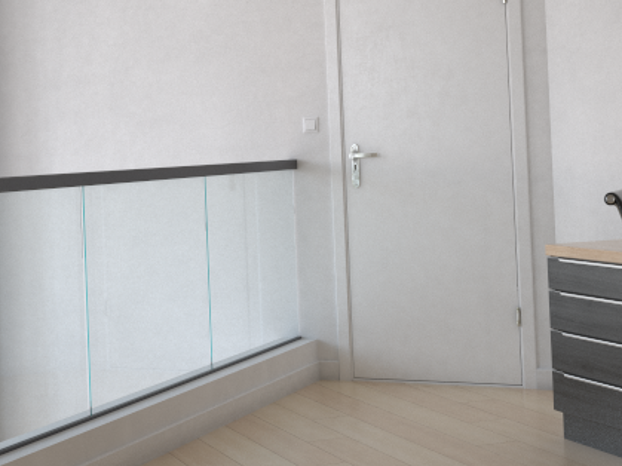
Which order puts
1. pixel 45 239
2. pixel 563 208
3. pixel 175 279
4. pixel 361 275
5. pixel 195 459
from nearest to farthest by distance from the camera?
pixel 45 239, pixel 195 459, pixel 175 279, pixel 563 208, pixel 361 275

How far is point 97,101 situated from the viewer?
7.03m

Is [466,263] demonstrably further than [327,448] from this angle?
Yes

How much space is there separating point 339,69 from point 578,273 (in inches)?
77.8

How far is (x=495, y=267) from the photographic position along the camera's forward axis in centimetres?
629

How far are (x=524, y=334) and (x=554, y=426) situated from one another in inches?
33.8

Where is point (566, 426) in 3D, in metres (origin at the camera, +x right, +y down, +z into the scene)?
(0.97, 0.74, 5.23)

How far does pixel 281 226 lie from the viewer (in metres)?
6.49

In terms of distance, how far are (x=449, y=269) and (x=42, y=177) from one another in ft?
8.17

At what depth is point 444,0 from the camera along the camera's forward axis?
6.28 m

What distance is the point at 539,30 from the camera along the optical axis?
6128mm

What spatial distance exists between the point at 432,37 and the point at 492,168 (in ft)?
2.25

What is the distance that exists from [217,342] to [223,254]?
0.39m

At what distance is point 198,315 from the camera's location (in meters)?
5.64

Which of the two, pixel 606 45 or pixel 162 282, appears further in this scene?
pixel 606 45

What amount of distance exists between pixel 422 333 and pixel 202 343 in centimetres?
126

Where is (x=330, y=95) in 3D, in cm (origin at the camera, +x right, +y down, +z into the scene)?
(10, -68, 652)

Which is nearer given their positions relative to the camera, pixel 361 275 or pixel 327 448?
pixel 327 448

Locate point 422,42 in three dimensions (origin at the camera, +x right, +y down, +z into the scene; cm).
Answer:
(54, -92, 634)

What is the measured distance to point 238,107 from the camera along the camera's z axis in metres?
6.72

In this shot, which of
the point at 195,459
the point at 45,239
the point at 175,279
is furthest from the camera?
the point at 175,279

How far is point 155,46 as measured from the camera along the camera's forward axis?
6.88 meters

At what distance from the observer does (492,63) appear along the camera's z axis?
6223 millimetres
